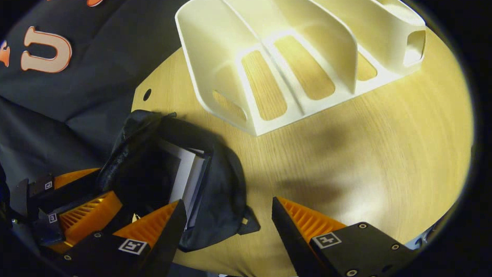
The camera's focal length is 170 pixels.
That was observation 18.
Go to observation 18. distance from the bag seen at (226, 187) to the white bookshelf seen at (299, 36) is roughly 337 millimetres
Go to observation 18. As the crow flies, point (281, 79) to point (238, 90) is 77 millimetres.
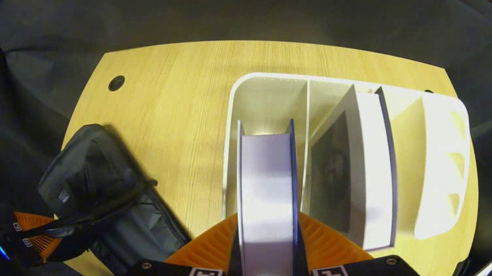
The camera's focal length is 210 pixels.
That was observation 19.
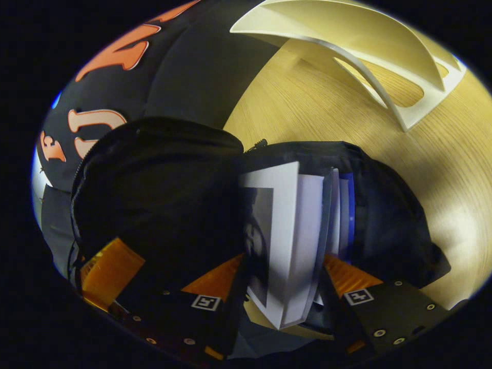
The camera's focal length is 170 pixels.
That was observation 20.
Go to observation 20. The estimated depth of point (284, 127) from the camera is 272 millimetres.
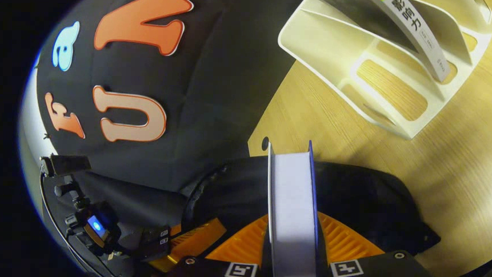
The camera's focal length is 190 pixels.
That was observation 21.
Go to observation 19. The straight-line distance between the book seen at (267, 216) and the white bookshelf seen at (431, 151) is 263 millimetres.
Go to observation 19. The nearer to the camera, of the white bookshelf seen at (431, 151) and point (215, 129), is the white bookshelf seen at (431, 151).
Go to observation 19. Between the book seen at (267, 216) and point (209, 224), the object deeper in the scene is point (209, 224).
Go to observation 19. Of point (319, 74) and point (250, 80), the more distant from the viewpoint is point (319, 74).
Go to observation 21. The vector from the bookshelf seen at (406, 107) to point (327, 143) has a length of 207 millimetres.
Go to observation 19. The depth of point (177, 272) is 66 millimetres.
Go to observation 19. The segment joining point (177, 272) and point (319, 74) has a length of 477 millimetres.
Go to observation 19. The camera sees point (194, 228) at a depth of 357 millimetres.
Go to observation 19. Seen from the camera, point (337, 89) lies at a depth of 247 millimetres.
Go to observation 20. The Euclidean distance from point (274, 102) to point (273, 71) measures 142 millimetres.
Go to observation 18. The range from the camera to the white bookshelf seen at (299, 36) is 263 millimetres.
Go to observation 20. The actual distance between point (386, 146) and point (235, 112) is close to 514 millimetres.
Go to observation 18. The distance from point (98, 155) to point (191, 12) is 918 millimetres.
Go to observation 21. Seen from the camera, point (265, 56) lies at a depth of 539 millimetres.
